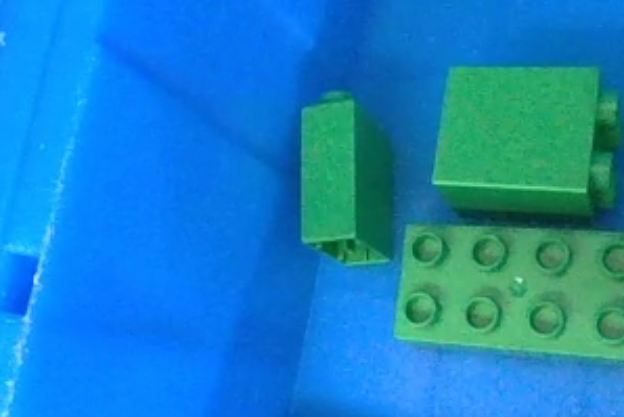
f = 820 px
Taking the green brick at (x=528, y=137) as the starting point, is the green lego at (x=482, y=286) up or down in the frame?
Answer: down
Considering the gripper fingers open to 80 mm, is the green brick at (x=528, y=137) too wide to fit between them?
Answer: no
